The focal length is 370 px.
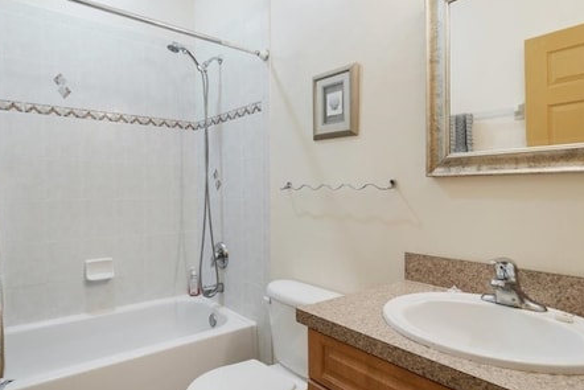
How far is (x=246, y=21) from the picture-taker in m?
2.15

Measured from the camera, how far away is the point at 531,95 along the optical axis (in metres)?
1.04

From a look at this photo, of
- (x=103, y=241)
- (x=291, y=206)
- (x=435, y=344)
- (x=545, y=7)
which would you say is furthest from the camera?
(x=103, y=241)

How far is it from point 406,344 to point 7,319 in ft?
7.21

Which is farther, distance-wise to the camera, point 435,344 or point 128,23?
point 128,23

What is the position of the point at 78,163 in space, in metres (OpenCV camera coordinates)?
(-1.30, -0.19, 2.20)

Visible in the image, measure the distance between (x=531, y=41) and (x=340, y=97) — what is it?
2.29 feet

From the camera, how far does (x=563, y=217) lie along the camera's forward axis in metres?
0.99

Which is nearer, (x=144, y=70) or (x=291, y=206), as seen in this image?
(x=291, y=206)

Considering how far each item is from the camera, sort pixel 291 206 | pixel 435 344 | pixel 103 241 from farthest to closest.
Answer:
pixel 103 241
pixel 291 206
pixel 435 344

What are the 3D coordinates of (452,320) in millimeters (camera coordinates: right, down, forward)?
(450, 354, 1050)

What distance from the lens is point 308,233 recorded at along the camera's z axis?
5.75ft

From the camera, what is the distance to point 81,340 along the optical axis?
2.15m

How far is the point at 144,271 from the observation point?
2435 millimetres

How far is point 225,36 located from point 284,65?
0.72 meters

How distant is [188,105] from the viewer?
264 centimetres

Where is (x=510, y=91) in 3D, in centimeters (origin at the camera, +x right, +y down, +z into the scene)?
(63, -30, 109)

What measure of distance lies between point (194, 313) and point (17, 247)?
3.63 feet

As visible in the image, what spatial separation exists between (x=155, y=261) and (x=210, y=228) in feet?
1.50

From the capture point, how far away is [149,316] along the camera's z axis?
94.4 inches

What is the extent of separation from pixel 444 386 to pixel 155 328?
2.15 meters

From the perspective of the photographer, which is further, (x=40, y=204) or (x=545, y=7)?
(x=40, y=204)

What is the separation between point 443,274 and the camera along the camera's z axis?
3.99ft
